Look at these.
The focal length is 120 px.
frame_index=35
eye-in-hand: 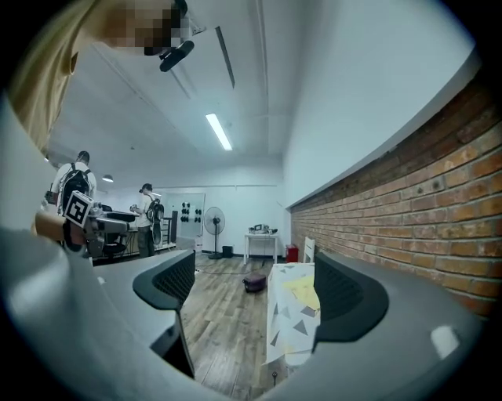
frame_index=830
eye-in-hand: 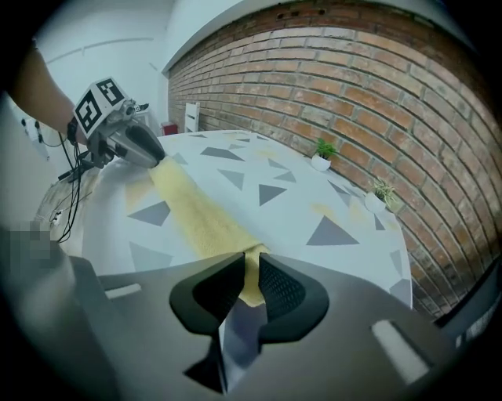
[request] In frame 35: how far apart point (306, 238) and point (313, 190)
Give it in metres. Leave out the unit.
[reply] 0.84
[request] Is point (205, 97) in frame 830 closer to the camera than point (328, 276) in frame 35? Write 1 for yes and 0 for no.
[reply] 0
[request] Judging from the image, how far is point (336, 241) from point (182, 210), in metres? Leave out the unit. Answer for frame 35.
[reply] 4.32
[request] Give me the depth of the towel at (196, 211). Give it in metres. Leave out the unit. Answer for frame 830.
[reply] 0.14
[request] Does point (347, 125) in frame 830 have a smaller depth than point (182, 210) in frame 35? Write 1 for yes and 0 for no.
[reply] 1
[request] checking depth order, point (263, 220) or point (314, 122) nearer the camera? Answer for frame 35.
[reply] point (314, 122)
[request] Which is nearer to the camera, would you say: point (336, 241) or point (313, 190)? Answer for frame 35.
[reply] point (336, 241)
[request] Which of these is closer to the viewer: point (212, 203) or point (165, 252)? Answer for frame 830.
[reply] point (165, 252)
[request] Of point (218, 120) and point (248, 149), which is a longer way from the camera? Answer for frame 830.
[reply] point (218, 120)
